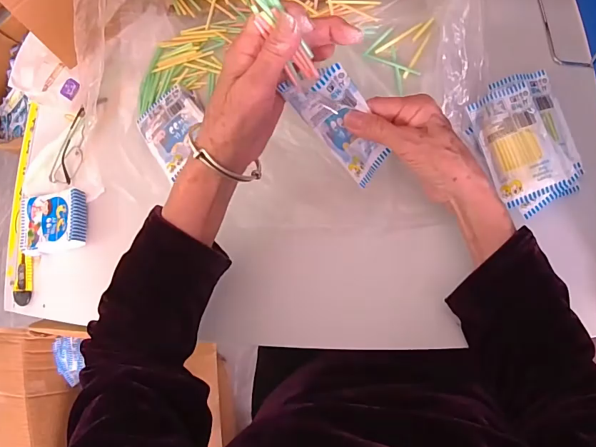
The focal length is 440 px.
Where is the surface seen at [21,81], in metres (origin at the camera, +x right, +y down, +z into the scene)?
(-0.348, -0.177, 0.454)

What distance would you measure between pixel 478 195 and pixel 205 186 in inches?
8.24

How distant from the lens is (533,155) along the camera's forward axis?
349 mm

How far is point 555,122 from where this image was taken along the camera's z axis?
357mm

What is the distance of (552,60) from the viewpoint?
1.278 feet

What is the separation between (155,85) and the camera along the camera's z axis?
0.494 metres

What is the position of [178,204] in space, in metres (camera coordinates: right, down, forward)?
(-0.091, -0.014, 0.325)

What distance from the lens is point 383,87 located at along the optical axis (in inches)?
16.84

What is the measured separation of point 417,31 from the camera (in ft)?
1.398

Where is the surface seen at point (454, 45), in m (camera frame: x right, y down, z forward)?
(0.149, -0.164, 0.369)

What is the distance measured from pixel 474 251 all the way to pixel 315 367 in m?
0.228

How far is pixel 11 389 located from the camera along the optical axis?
0.625 meters

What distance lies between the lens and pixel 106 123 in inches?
19.66

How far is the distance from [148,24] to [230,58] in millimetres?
274

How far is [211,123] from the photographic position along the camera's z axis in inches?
11.65

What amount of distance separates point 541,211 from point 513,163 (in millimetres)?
55
